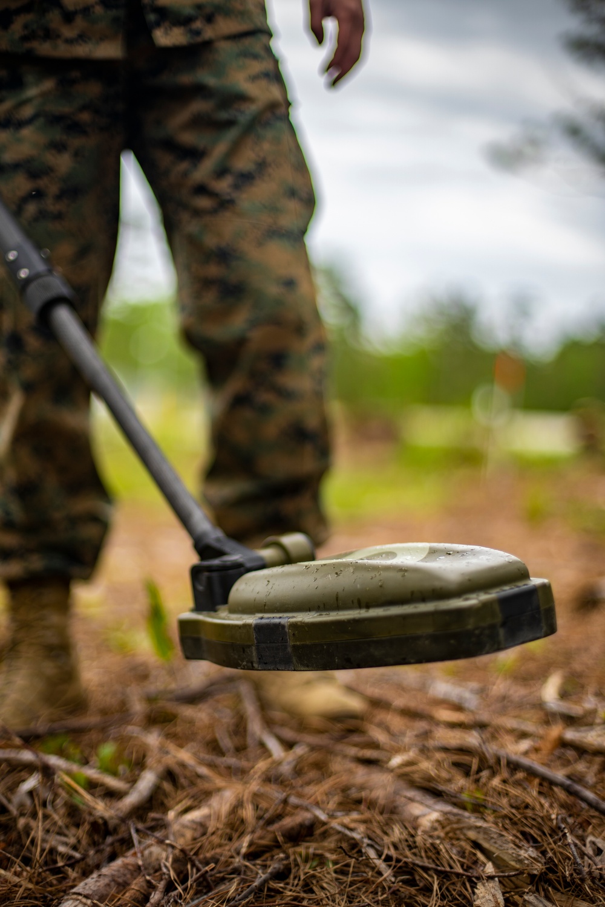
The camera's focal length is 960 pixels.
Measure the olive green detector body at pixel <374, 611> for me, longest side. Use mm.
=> 261 mm
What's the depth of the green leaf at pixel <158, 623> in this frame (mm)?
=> 1010 mm
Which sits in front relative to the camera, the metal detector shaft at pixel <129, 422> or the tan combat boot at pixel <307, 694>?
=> the metal detector shaft
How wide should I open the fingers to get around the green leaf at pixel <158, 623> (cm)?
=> 2.1 cm
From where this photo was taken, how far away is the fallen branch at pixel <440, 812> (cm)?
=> 74.9 cm
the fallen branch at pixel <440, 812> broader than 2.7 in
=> no
